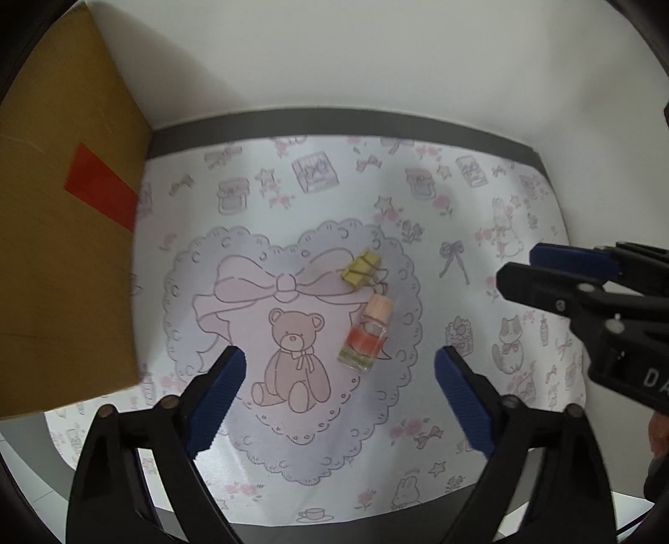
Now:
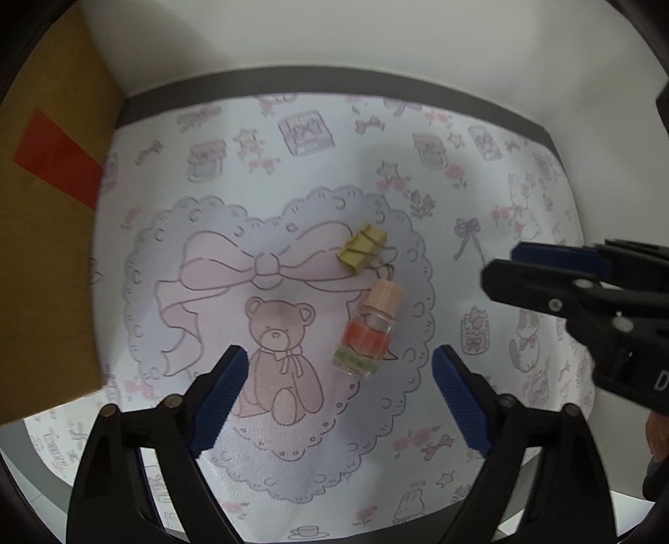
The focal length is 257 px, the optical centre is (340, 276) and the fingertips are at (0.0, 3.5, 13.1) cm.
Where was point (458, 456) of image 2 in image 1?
[448, 447]
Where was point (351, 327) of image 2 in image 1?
[352, 332]
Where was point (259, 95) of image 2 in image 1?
[274, 137]
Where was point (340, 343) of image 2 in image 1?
[344, 345]
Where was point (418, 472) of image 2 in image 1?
[412, 460]
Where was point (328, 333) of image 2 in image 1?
[334, 337]
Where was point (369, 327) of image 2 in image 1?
[368, 333]
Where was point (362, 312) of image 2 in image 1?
[361, 321]
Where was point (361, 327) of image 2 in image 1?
[361, 332]
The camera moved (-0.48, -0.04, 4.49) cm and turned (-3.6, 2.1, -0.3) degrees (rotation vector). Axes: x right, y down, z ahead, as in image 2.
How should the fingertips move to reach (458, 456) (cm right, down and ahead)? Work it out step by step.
Match in image 1: (448, 447)
Lens distortion: too large to triangulate
Depth by eye ≈ 16.9 cm
Right of the camera ≈ 10.4 cm
Down from the camera ≈ 16.0 cm
From the fingertips = (right, down, depth) - fingertips = (10.4, 16.0, 16.9) - (0.0, 3.5, 13.1) = (10.4, 12.5, 3.8) cm
Would the fingertips close on that exact spot? no
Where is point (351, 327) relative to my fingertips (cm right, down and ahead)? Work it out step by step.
Match in image 1: (352, 332)
Lens distortion: too large to triangulate
Depth by eye ≈ 15.3 cm
Right of the camera = (x - centre x) * depth / focal length = (351 - 340) * 15.3 / 257 = 0.7 cm
Down from the camera = (y - centre y) * depth / focal length = (327 - 276) * 15.3 / 257 = 3.0 cm
From the fingertips = (right, down, depth) - fingertips = (0.7, 3.0, 15.3) - (0.0, 3.5, 13.1) = (0.7, -0.5, 2.2) cm
Would the fingertips close on that exact spot? no
